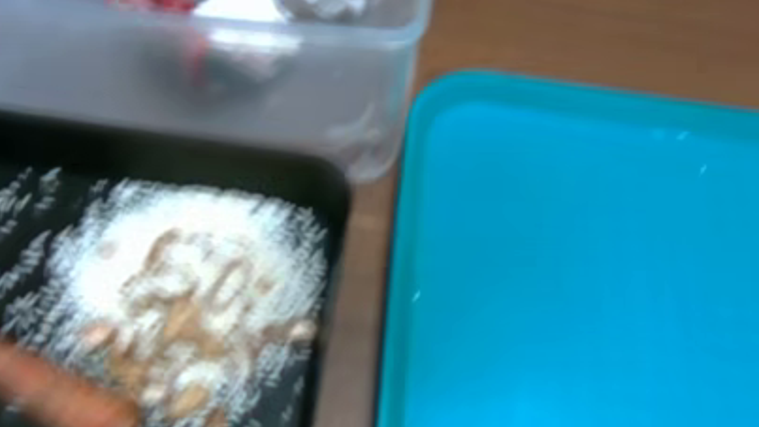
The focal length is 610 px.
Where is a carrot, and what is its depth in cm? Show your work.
Pixel: (76, 409)
Endpoints: (7, 402), (32, 353)
Size in the image = √((32 - 7)² + (402 - 353)²) = 55 px
Real size ≈ 2.5 cm
Distance = focal length · real size / size in the image = 610 · 2.5 / 55 = 27.7 cm
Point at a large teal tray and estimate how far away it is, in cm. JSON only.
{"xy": [699, 277], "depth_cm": 36.1}
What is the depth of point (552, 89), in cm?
39.1
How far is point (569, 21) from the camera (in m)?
0.452
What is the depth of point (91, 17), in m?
0.273
